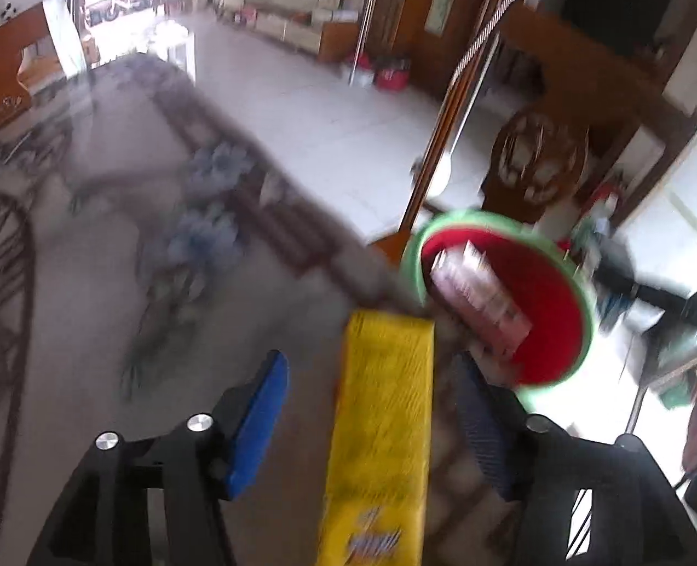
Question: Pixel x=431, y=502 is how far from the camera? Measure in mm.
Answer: 153 mm

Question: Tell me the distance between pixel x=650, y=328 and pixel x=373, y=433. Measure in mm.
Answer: 1927 mm

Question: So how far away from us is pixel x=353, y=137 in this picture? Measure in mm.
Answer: 1601 mm

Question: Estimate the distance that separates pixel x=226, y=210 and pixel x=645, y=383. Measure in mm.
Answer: 1711 mm

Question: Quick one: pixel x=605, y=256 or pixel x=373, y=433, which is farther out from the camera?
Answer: pixel x=605, y=256

